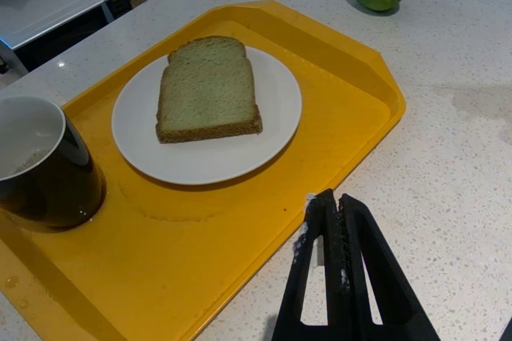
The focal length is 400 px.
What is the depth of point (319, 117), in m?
0.440
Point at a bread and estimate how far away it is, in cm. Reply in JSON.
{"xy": [207, 107], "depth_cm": 41.2}
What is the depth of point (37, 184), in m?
0.305
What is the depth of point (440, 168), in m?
0.407
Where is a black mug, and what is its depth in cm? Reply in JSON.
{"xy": [17, 155], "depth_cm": 34.6}
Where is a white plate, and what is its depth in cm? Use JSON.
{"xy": [207, 161], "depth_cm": 39.9}
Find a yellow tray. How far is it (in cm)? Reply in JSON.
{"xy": [119, 283], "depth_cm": 34.6}
